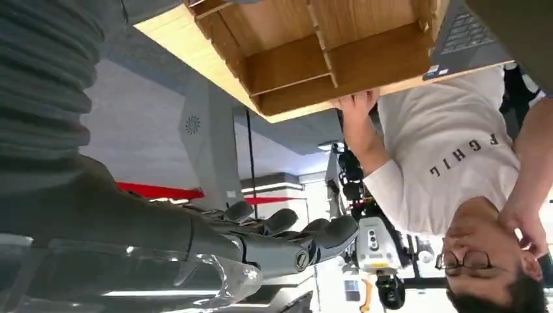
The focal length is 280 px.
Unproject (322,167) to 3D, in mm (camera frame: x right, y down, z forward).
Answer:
(875, 170, 5448)

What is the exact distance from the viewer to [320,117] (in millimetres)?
2816

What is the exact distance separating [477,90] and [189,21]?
819mm

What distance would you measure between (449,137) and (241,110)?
1.916 m

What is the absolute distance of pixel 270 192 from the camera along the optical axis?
5432mm

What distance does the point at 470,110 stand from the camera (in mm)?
798

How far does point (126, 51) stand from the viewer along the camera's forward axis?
1.522 meters

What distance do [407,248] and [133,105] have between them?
223.4 cm

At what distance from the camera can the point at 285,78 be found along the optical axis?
31.4 cm

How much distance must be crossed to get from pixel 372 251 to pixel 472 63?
1.578 meters

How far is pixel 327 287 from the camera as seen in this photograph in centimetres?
515.1

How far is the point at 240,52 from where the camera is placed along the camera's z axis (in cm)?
33.0

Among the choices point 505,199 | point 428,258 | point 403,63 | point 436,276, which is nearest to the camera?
point 403,63

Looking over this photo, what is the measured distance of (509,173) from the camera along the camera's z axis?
75.0cm

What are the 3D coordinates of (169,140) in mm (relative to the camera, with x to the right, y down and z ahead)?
(-1135, -189, 2965)

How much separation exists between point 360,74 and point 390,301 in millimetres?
2001

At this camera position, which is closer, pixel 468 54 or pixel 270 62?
pixel 270 62

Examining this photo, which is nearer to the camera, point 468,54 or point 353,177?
point 468,54

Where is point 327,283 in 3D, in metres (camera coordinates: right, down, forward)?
(0.917, 2.307, 5.160)

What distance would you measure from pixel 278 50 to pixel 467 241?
641mm

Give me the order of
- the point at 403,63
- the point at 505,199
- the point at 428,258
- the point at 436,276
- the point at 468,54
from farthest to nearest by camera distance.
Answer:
the point at 436,276, the point at 428,258, the point at 505,199, the point at 468,54, the point at 403,63

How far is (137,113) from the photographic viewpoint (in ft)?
7.455
